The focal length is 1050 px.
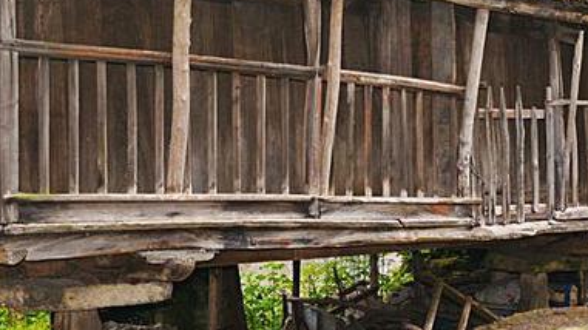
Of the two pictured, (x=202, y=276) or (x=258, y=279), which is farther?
(x=258, y=279)

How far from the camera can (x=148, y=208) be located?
5971 millimetres

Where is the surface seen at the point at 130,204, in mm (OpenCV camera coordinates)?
(-897, 219, 5930)

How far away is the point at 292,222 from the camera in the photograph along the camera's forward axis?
6429mm

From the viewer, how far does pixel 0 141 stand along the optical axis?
219 inches

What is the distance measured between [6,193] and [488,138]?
360 centimetres

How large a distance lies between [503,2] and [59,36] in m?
3.07

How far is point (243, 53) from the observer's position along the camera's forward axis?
22.3ft

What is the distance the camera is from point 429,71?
7.50 m

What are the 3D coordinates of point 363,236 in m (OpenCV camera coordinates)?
(0.45, 0.47, 6.80)

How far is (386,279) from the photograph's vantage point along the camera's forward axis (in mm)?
12982

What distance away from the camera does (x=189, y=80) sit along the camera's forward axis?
6.08m

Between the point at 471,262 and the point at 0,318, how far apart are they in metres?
6.90

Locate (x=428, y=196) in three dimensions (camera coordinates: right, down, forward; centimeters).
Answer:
(92, 22, 719)

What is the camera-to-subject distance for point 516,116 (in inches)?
310

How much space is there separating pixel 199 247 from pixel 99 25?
142 centimetres

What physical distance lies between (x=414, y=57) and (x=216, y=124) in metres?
1.83

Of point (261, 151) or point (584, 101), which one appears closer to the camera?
point (261, 151)

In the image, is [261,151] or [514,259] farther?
[514,259]

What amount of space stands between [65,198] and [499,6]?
3.36m

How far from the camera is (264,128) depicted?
6.46m

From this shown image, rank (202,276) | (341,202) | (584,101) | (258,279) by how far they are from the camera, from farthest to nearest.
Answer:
(258,279)
(202,276)
(584,101)
(341,202)

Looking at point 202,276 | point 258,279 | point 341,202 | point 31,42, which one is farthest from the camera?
point 258,279
